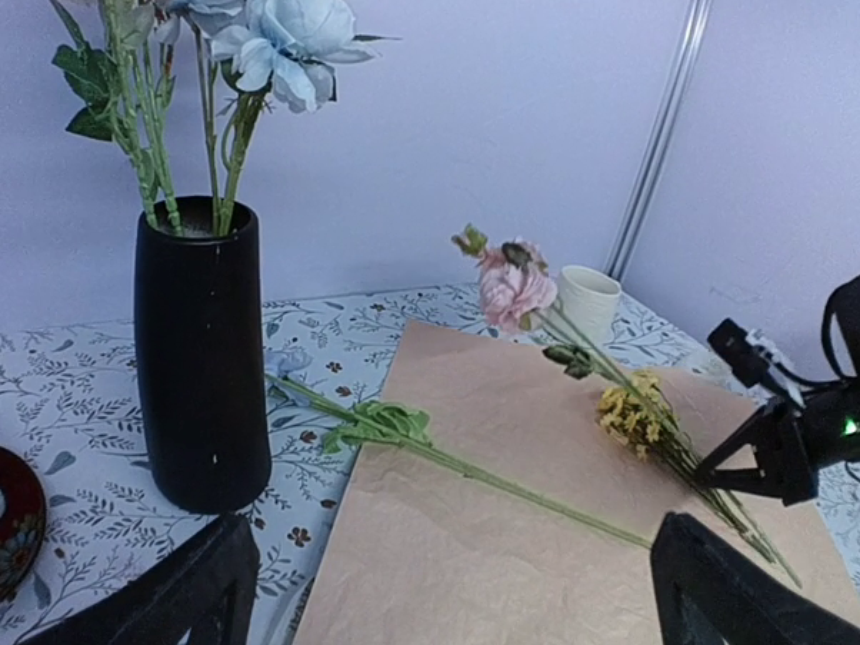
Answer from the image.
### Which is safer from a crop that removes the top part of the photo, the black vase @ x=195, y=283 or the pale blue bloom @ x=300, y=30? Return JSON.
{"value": "the black vase"}

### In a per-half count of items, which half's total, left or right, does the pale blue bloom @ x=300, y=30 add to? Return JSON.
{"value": "left"}

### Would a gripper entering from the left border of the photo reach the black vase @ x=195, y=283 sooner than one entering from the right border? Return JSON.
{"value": "yes"}

